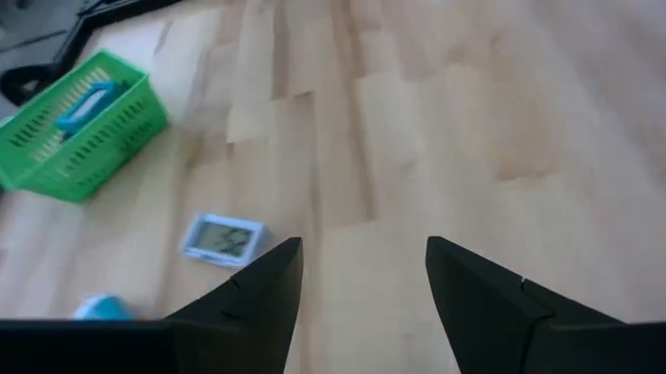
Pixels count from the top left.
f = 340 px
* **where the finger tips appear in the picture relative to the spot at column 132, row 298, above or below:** Above.
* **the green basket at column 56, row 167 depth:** 0.294 meters.
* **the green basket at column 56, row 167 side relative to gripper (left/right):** Left.
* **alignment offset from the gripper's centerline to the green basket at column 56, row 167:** Left by 0.258 meters, then down by 0.027 meters.
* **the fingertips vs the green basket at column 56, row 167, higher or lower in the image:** Lower.
